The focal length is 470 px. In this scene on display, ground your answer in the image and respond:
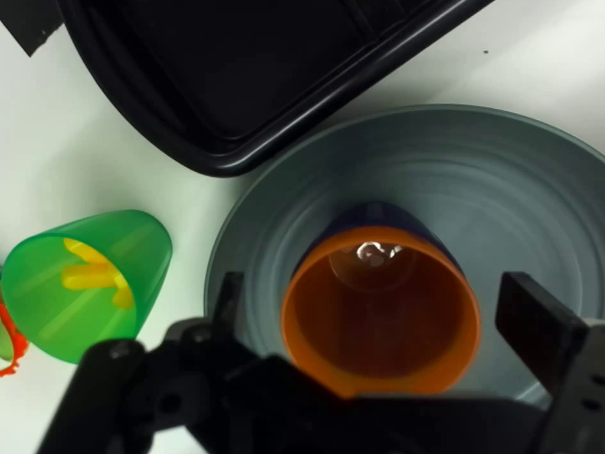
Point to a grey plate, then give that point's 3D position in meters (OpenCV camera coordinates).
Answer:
(578, 188), at (0.142, -0.020, 0.251)

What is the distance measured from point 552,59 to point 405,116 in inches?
3.11

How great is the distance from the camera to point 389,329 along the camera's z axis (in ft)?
0.824

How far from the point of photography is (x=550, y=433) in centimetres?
7.7

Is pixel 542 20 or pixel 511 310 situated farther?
pixel 542 20

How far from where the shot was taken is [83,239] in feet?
0.744

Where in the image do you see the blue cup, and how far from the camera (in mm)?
(379, 214), 244 mm

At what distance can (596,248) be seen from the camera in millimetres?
266

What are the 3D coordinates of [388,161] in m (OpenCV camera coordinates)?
(0.048, -0.036, 0.263)

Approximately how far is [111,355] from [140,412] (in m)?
0.017

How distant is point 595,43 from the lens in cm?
23.9

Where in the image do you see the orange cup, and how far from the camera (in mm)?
(379, 342), 243 mm

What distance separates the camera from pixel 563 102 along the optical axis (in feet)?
0.821

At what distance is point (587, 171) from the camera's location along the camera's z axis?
24.0cm

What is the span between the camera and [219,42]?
25.7cm

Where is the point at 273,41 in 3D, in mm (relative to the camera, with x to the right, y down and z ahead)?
(-16, -100, 254)

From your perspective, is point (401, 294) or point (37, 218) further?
point (37, 218)

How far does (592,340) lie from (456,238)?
0.548 feet

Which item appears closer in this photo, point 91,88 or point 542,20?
point 542,20

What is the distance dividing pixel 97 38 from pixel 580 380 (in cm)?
25.0
